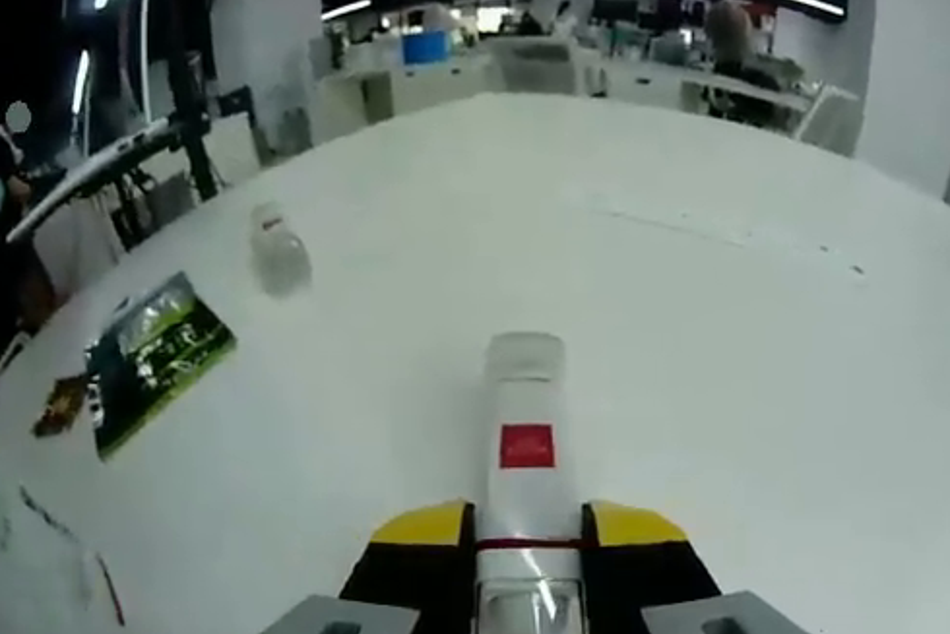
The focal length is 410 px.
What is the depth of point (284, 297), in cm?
22.8
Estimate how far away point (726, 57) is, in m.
2.725
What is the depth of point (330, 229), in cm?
30.0
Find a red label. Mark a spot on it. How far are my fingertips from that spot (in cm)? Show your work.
Where the fingertips would meet: pixel (567, 493), depth: about 12.8 cm
Red label: pixel (526, 446), depth: about 11.6 cm
Ahead = object depth - fingertip depth = 11.6 - 12.8 = -1.2 cm
Right of the fingertips: about -1.3 cm
Down from the fingertips: about -2.0 cm
Total distance = sqrt(ahead^2 + right^2 + down^2) = sqrt((-1.2)^2 + (-1.3)^2 + (-2.0)^2) = 2.7 cm
